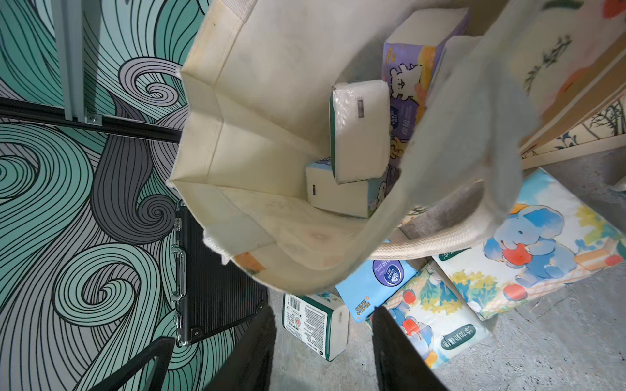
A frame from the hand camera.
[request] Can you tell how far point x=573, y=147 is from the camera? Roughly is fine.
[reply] 0.23 metres
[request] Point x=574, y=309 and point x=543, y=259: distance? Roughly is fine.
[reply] 0.08 metres
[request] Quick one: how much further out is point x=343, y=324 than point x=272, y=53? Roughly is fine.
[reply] 0.15 metres
